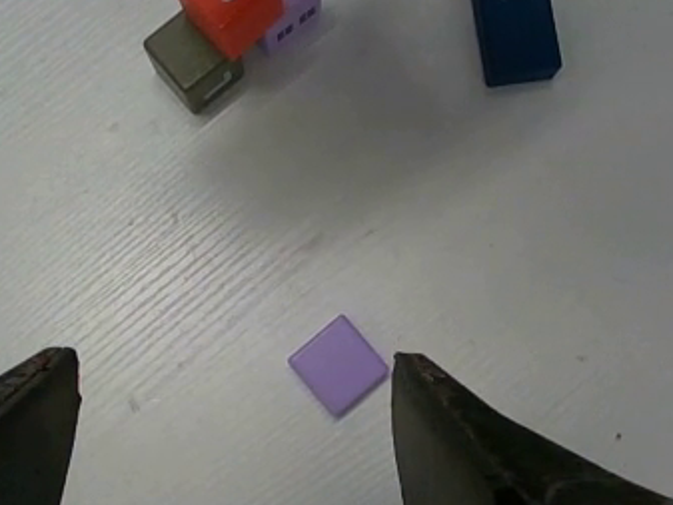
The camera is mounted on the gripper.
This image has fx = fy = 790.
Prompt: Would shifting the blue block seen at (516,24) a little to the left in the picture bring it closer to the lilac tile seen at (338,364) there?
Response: yes

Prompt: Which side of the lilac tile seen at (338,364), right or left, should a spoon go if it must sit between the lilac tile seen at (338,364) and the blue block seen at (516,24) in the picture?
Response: right

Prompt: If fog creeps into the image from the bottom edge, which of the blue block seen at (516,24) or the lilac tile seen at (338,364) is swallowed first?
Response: the lilac tile

